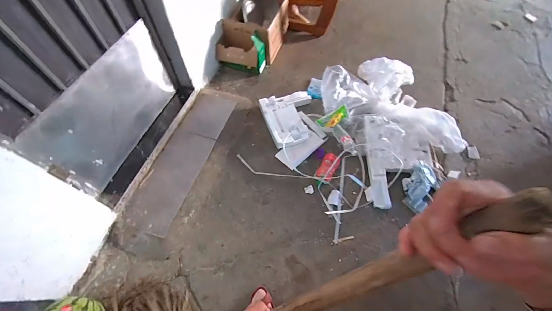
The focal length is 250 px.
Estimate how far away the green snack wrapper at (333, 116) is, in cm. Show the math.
Endpoints: (320, 125), (347, 109)
Actual size ≈ 19.7 cm
Size in the image = √((347 − 320)² + (125 − 109)²) = 31 px
Depth = focal length × actual size ÷ size in the image = 250 × 19.7 ÷ 31 = 158.9 cm
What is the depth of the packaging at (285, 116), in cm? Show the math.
Endpoints: (283, 96), (283, 147)
Actual size ≈ 32.9 cm
Size in the image = 147 − 96 = 51 px
Depth = focal length × actual size ÷ size in the image = 250 × 32.9 ÷ 51 = 161.3 cm
